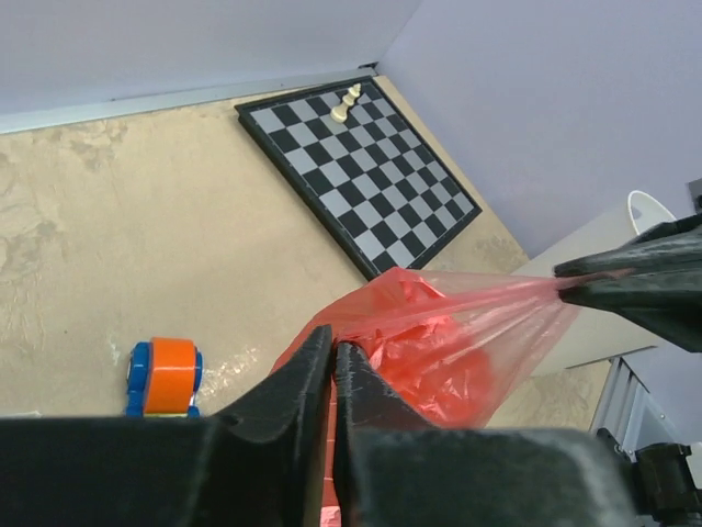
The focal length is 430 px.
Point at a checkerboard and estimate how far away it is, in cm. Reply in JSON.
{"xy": [366, 172], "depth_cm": 63.0}
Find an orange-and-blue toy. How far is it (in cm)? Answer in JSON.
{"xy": [165, 376], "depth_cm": 32.4}
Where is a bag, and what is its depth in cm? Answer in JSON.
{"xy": [452, 339], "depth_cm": 15.6}
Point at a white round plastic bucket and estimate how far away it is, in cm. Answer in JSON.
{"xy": [598, 335], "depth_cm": 52.8}
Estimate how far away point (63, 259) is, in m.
0.375
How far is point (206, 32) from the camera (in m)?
0.509
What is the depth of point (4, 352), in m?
0.323
